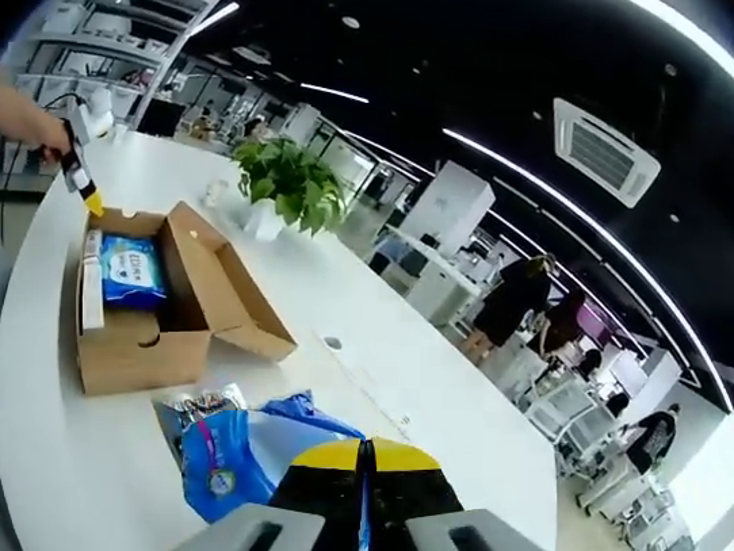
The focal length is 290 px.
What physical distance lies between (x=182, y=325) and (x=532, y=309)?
288.0 centimetres

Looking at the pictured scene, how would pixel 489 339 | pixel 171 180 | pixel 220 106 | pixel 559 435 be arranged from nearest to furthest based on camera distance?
pixel 171 180 → pixel 559 435 → pixel 489 339 → pixel 220 106

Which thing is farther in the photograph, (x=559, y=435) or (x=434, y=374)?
(x=559, y=435)

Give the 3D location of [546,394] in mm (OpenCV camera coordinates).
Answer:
(1489, 942, 1872)

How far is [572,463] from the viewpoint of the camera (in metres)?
2.067

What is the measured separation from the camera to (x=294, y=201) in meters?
0.736

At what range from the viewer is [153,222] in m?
0.395

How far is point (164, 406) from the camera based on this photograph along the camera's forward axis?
0.235 metres

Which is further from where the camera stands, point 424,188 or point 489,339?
point 424,188

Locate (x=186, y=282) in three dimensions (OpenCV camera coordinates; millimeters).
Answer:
(-235, 3, 321)

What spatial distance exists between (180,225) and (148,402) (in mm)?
336

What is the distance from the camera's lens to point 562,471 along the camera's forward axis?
2174mm

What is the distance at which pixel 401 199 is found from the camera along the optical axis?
238.15 inches

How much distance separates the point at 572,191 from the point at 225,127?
6.810m

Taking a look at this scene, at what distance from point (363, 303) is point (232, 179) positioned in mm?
933

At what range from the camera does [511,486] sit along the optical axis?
44.0 cm

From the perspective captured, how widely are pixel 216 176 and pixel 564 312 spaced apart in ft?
9.580

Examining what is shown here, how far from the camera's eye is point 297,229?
1122 mm

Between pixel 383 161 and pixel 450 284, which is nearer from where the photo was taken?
pixel 450 284

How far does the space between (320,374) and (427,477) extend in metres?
0.420

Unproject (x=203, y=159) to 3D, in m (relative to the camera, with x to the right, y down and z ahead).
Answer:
(-0.877, -0.658, 1.287)

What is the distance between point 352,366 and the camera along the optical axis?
54.2 centimetres

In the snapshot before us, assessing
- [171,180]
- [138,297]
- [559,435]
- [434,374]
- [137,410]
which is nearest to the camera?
[137,410]
